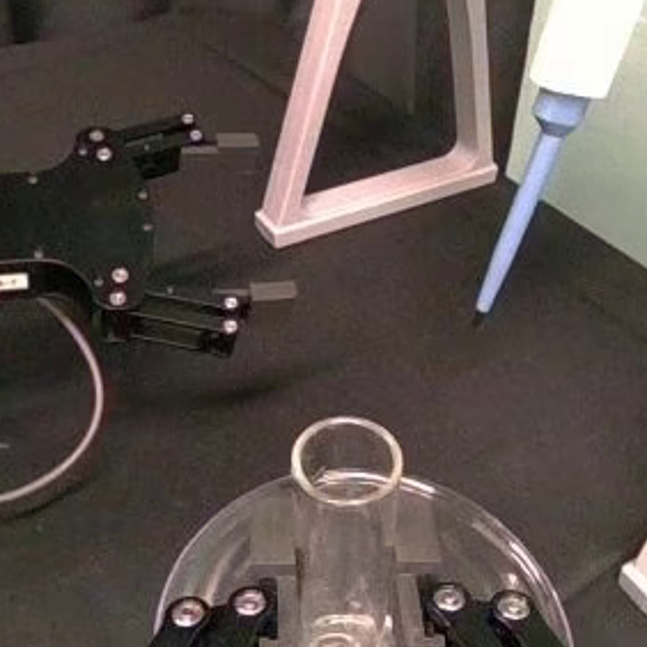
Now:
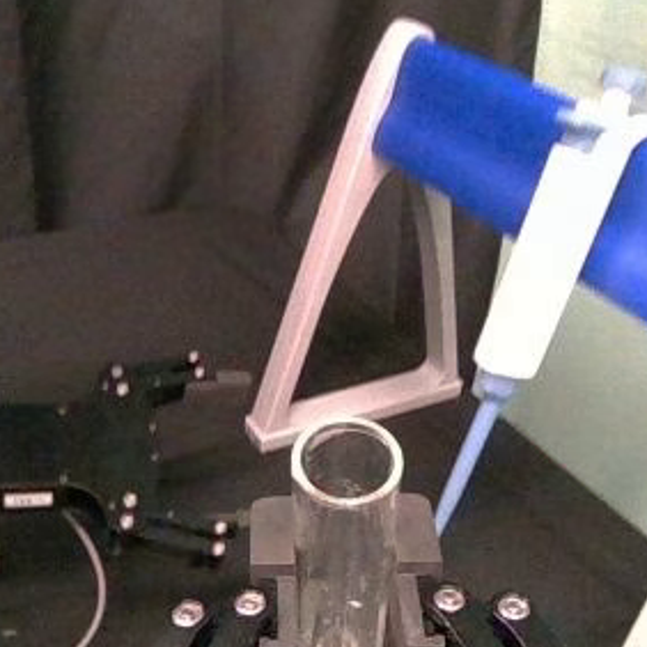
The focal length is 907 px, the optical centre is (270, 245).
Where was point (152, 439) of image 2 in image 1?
[143, 208]
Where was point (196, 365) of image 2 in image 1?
[191, 128]
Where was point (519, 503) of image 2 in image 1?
[571, 288]
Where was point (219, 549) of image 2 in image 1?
[230, 327]
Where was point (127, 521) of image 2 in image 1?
[118, 298]
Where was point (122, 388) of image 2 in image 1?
[104, 154]
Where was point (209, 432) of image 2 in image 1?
[215, 235]
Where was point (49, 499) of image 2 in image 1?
[24, 281]
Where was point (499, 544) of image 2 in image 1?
[549, 329]
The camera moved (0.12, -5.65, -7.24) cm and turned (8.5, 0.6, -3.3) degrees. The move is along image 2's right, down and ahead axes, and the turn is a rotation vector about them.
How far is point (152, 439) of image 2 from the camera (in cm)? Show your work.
In image 1: (143, 208)
Lens distortion: small
Corrected for the turn = (143, 208) rotated by (-8.5, -0.6, 3.3) degrees = (131, 335)
Parallax in y = 335 - 439 = -104 px
Pixels from centre = 335 - 245 = 90 px
Depth = (focal length * move down - pixels from centre * move ahead) / parallax = (907 * (-5.65) - 90 * (-7.24)) / (-104) = (-5124.55 - (-651.6)) / (-104) = -4472.95 / (-104) = 43.0 cm
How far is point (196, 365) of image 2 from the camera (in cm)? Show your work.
In image 1: (191, 128)
Lens distortion: small
Corrected for the turn = (191, 128) rotated by (-8.5, -0.6, 3.3) degrees = (185, 258)
Parallax in y = 258 - 365 = -107 px
Pixels from centre = 258 - 245 = 13 px
Depth = (focal length * move down - pixels from centre * move ahead) / parallax = (907 * (-5.65) - 13 * (-7.24)) / (-107) = (-5124.55 - (-94.12)) / (-107) = -5030.43 / (-107) = 47.0 cm
